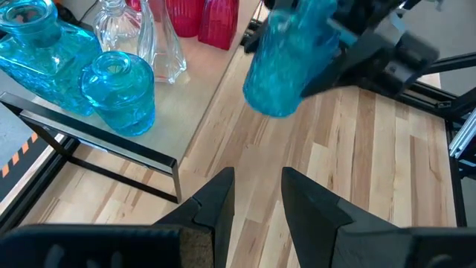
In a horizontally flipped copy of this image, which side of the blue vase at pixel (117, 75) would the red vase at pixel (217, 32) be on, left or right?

left

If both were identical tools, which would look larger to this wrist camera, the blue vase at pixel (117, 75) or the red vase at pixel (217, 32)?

the blue vase

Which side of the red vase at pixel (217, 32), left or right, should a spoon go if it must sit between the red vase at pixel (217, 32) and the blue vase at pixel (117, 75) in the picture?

left

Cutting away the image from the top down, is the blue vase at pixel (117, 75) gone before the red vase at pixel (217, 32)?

no

